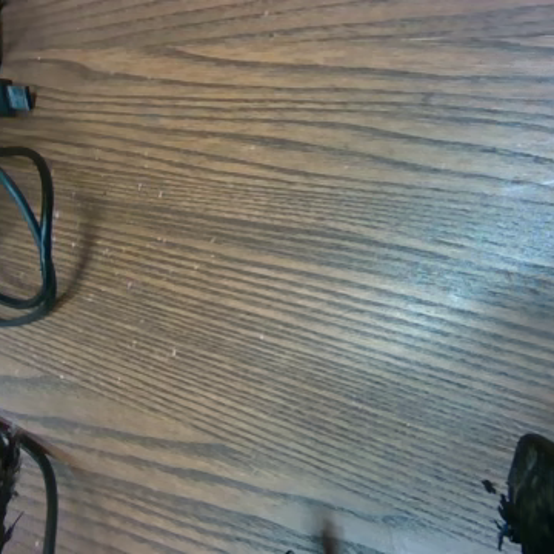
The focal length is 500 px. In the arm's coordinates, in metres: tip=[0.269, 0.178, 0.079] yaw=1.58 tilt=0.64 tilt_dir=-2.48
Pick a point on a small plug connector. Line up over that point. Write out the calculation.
Small plug connector: at (2, 99)
Going straight down, the gripper lands at: (375, 389)
Error right in the image ≈ -0.200 m
Error up in the image ≈ 0.139 m
Image right, in the arm's axes = (cos(yaw), sin(yaw)) = (cos(1.58), sin(1.58)) = (-0.009, 1.000)
Image up, in the arm's axes = (-sin(yaw), cos(yaw)) = (-1.000, -0.009)
Move = error right × image right + error up × image up = -0.200 × (-0.009, 1.000) + 0.139 × (-1.000, -0.009) = (-0.137, -0.201) m
New position = tip + move = (0.269, 0.178) + (-0.137, -0.201) = (0.132, -0.023) m
Length of the move = √((-0.137)² + (-0.201)²) = 0.243 m
Lined up already (within 0.02 m)? 0.243 ≥ 0.02, so no
